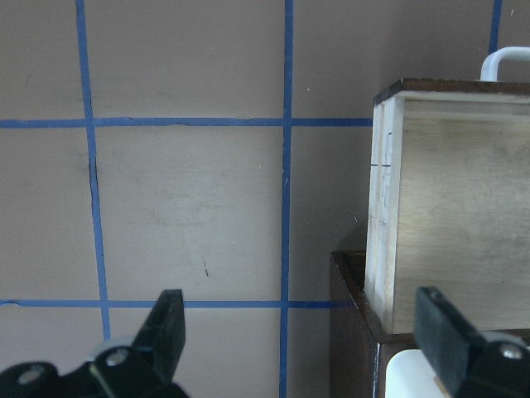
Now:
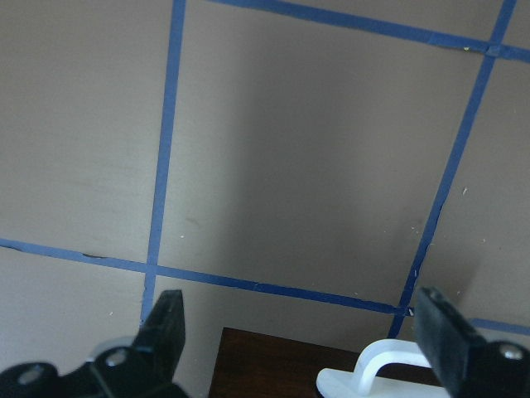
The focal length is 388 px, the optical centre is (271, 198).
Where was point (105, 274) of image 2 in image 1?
[252, 132]
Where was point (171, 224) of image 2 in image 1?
[298, 80]
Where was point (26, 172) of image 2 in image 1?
[189, 57]
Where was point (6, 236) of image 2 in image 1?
[175, 114]
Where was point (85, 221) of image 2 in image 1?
[234, 90]
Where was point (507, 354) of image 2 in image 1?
on the gripper
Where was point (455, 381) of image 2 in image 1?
on the gripper
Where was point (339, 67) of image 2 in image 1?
out of view
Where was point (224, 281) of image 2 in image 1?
[343, 121]
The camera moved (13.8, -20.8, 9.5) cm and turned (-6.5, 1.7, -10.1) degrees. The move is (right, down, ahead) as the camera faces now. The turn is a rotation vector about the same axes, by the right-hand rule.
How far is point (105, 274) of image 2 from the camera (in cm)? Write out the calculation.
Match in image 1: (252, 132)
Lens distortion: small
Without the rotation = (252, 132) rotated by (6.5, -1.7, 10.1) degrees = (256, 82)
Shift in y = 82 − 274 = -192 px
Pixels from centre = 82 − 198 = -116 px
Depth = (focal length × move down − pixels from centre × move ahead) / shift = (388 × (-20.8) − (-116) × 9.5) / (-192) = (-8070.4 − (-1102)) / (-192) = -6968.4 / (-192) = 36.3 cm
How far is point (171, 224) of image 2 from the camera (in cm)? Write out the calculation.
Match in image 1: (298, 80)
Lens distortion: small
Without the rotation = (298, 80) rotated by (6.5, -1.7, 10.1) degrees = (312, 36)
Shift in y = 36 − 224 = -188 px
Pixels from centre = 36 − 198 = -162 px
Depth = (focal length × move down − pixels from centre × move ahead) / shift = (388 × (-20.8) − (-162) × 9.5) / (-188) = (-8070.4 − (-1539)) / (-188) = -6531.4 / (-188) = 34.7 cm
